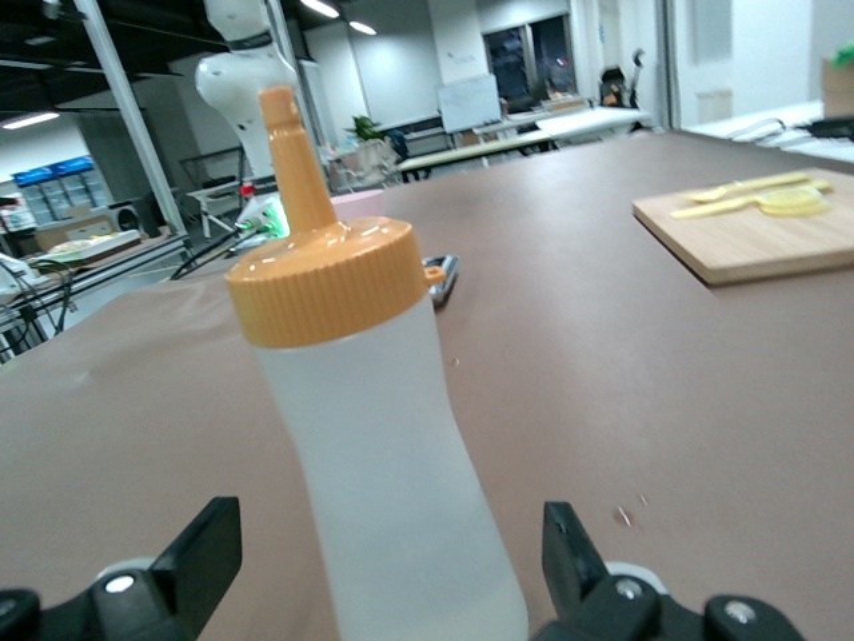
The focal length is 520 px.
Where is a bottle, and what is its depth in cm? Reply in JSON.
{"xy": [334, 306], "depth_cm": 12.0}
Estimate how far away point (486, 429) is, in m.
0.320
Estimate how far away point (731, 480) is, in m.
0.237
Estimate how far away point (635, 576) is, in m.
0.108
